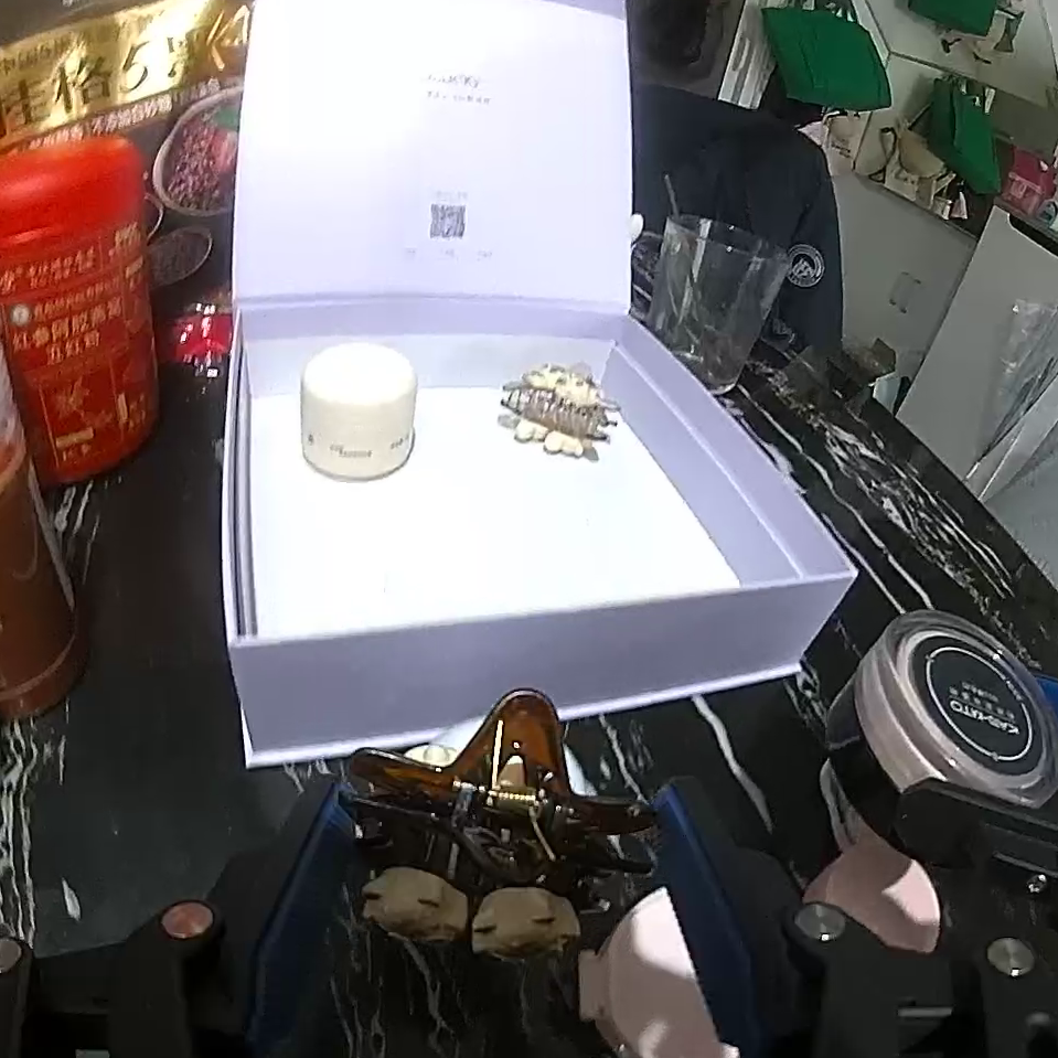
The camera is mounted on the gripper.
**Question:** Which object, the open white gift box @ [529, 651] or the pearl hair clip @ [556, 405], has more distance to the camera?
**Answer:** pearl hair clip

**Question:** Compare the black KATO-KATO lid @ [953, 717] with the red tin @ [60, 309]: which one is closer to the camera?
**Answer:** black KATO-KATO lid

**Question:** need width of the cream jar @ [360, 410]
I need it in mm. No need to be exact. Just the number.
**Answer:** 52

